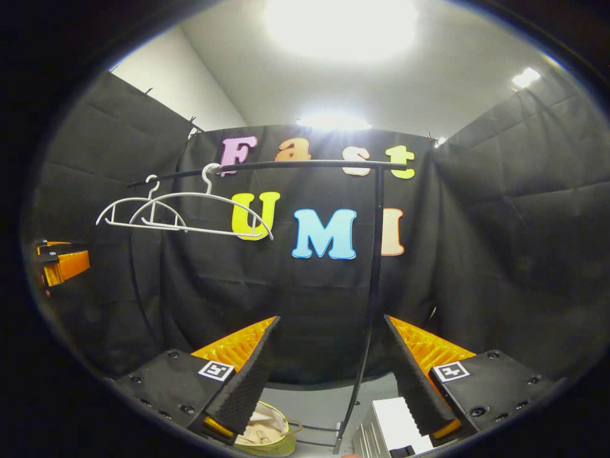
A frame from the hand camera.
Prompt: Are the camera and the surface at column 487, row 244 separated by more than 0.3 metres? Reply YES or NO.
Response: YES

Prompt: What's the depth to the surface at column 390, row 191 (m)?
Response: ~1.05 metres

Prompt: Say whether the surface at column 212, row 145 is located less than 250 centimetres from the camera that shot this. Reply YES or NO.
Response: YES

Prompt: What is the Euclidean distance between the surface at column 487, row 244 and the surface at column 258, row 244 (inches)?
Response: ~44 inches

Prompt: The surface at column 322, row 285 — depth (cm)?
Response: ~100 centimetres

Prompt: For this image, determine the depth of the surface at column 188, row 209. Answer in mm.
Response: ~1154 millimetres

